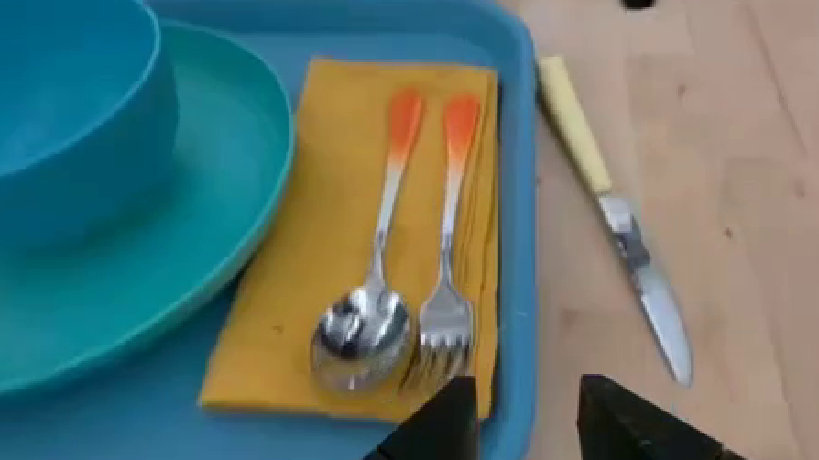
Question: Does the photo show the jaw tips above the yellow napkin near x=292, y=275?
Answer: No.

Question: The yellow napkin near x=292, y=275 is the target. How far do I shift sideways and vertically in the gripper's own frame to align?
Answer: The in-plane displacement from the gripper axis to the yellow napkin near x=292, y=275 amounts to 9.4 centimetres to the left and 3.3 centimetres down.

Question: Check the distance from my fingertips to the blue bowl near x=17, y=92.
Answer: 34.0 centimetres from the fingertips.

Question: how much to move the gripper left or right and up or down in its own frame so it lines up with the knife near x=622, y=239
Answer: To line the gripper up with the knife near x=622, y=239 in its own frame, it should move 6.6 centimetres to the right and 2.1 centimetres down.

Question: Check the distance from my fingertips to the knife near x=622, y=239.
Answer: 20.3 centimetres from the fingertips.

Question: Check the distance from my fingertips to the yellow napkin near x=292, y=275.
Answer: 19.7 centimetres from the fingertips.

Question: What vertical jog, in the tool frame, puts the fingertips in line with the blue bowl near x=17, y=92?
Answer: In the gripper frame, the vertical correction needed to align with the blue bowl near x=17, y=92 is 4.9 centimetres up.

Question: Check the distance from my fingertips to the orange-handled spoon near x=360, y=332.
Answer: 14.4 centimetres from the fingertips.

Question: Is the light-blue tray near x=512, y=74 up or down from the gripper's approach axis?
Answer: For pointing at the light-blue tray near x=512, y=74, the required vertical shift in the end effector's frame is up.

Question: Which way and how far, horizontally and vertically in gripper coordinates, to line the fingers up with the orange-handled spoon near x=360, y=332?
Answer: Go 5.5 centimetres to the left and 4.3 centimetres down.

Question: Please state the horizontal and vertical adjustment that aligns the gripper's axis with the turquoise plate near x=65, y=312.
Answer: The sideways and vertical offset from the gripper's axis to the turquoise plate near x=65, y=312 is 20.1 centimetres to the left and 4.8 centimetres down.

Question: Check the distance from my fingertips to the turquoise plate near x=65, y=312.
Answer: 26.0 centimetres from the fingertips.

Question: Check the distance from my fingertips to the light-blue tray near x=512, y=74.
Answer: 28.7 centimetres from the fingertips.

